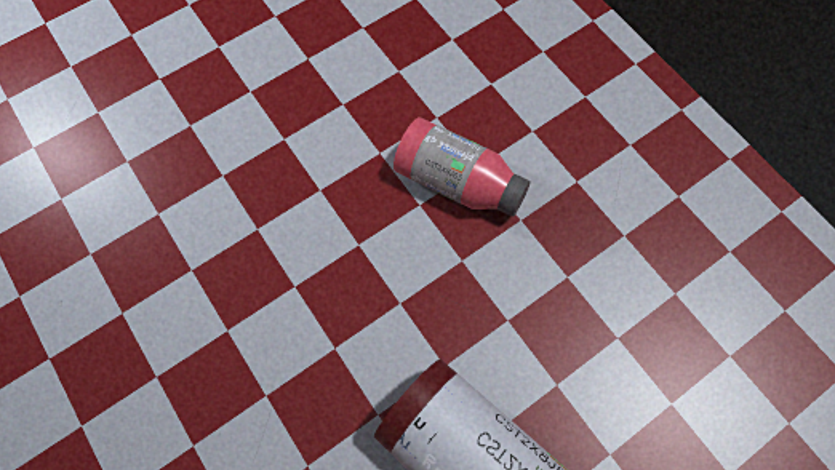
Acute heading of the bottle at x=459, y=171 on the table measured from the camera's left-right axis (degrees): 29
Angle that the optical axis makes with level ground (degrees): 69
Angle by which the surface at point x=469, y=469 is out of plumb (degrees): 75
